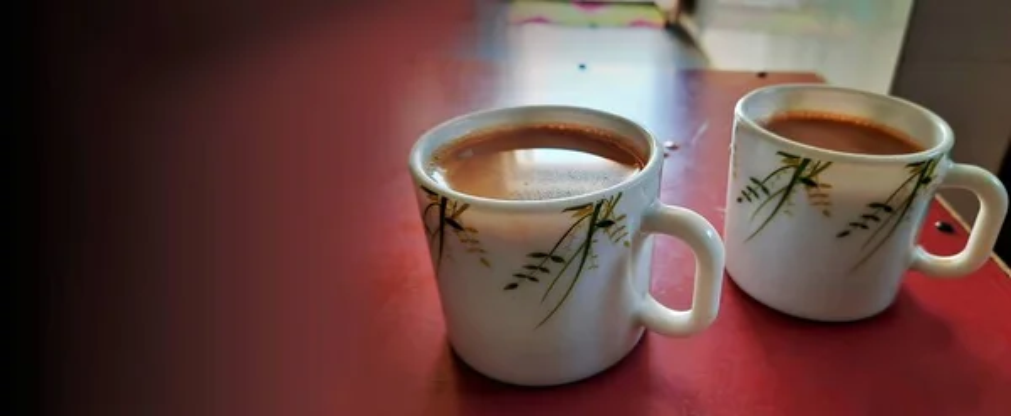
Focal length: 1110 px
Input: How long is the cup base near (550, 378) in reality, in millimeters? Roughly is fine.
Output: Around 57 mm
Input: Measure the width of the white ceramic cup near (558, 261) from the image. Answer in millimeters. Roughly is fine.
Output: Around 84 mm
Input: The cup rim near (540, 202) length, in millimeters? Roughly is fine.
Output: Around 77 mm
